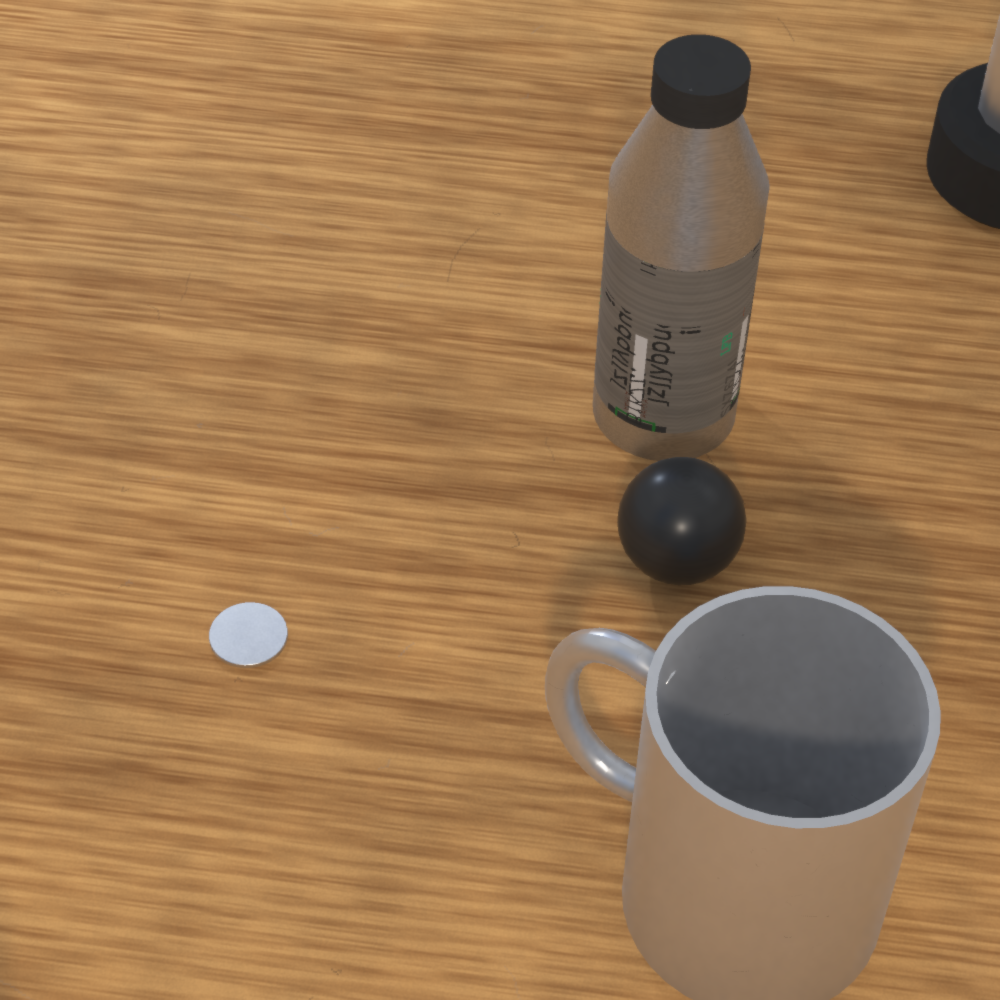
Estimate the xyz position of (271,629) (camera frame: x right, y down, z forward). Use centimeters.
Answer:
(-7.5, 4.3, 71.3)

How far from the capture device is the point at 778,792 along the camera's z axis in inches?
26.43

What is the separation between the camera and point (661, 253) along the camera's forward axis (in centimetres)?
69.2

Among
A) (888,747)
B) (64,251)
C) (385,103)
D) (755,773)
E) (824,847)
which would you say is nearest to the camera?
(824,847)

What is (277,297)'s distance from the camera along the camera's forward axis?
0.816 m

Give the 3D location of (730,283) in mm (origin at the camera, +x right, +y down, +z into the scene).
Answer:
(75, -71, 706)

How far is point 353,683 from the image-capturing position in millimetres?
702

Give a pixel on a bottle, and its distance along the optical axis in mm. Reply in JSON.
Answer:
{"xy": [680, 257], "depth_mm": 692}

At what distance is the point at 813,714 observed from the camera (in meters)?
0.636

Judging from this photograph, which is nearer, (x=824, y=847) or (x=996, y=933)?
(x=824, y=847)

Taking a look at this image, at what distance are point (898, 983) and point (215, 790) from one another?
0.707 ft

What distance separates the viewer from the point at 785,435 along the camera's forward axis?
2.544ft

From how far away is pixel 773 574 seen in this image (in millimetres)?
734

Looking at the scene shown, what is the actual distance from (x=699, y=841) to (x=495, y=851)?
0.107 m

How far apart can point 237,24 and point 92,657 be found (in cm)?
33.5

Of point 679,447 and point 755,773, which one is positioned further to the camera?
point 679,447

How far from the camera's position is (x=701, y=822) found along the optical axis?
56.4 cm

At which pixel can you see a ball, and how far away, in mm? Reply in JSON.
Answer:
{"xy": [681, 521], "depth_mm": 699}

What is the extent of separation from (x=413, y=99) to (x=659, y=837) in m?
0.406
